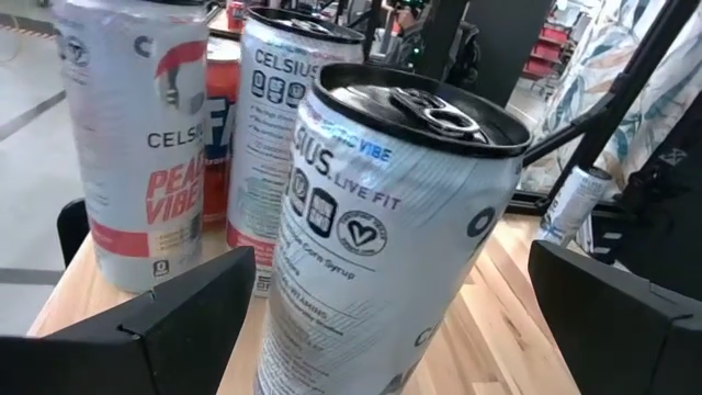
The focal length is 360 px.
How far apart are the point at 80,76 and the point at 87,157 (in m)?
0.037

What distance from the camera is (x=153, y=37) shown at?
13.4 centimetres

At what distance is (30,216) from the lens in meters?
1.498

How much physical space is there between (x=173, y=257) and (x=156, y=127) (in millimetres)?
75

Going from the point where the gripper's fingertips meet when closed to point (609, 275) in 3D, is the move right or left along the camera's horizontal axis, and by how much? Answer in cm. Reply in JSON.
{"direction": "right", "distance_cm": 4.7}

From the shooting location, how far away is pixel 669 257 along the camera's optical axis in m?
0.753

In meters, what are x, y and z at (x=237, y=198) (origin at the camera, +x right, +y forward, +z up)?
(-0.062, 0.190, 0.001)

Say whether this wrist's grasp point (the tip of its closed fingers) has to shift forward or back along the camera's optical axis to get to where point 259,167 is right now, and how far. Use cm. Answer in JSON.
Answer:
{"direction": "forward", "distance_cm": 6.8}

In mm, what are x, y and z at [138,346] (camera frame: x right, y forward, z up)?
(-35, 58, -24)

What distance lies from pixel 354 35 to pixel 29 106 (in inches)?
115.02

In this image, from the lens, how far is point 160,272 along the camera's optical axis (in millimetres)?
195

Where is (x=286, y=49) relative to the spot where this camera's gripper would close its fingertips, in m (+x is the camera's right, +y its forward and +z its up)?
(-0.038, 0.037, 0.081)

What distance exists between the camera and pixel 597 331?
0.078m

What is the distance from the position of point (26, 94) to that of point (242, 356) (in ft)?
10.162

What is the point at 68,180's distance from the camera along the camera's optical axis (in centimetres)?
174.1

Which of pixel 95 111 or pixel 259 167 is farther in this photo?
pixel 259 167

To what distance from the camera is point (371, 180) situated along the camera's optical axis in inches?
3.09

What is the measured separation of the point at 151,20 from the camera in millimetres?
132

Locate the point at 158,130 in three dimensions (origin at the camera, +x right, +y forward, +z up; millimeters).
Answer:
(-84, 152, 30)

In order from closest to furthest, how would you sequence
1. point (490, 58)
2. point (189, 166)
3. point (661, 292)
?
1. point (661, 292)
2. point (189, 166)
3. point (490, 58)

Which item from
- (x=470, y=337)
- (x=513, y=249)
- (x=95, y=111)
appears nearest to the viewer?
(x=95, y=111)

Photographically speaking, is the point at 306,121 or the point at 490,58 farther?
the point at 490,58

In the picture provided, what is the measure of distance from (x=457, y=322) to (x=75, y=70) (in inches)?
17.26

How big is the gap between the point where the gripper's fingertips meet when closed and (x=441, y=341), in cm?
34.7

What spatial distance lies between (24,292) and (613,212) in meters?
1.807

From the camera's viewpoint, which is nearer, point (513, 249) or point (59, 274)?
point (513, 249)

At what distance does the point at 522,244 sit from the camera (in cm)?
63.3
